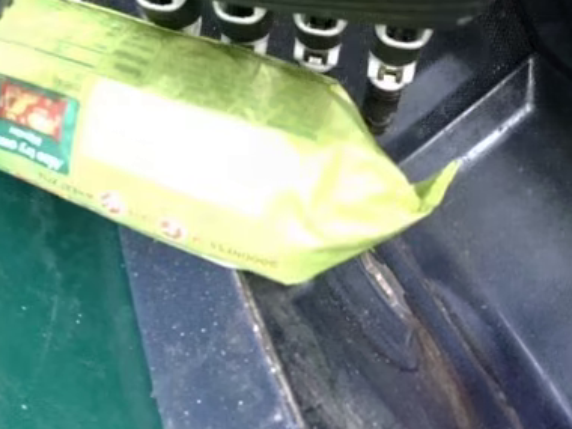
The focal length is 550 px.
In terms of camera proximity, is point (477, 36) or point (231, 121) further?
point (477, 36)

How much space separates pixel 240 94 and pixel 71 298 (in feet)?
0.258

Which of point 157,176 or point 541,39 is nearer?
point 157,176

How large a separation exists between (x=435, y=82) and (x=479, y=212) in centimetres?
11.5

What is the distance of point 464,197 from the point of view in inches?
17.98

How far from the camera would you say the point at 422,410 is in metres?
0.227

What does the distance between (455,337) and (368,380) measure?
0.737ft

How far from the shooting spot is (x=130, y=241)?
0.165 meters

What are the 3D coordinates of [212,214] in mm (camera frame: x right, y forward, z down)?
(-17, 126, 0)

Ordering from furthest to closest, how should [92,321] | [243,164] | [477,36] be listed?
[477,36], [92,321], [243,164]

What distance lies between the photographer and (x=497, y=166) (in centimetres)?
44.9

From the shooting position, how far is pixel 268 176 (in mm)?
122

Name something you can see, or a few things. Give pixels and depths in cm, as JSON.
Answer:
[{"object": "biscuit packet", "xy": [208, 134], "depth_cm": 12.3}]

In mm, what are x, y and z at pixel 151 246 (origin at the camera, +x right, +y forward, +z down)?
(-39, 158, 10)

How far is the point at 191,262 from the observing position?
0.146 m

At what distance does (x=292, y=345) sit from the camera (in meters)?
0.134

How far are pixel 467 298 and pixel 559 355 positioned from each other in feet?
0.278

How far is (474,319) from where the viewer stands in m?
0.405
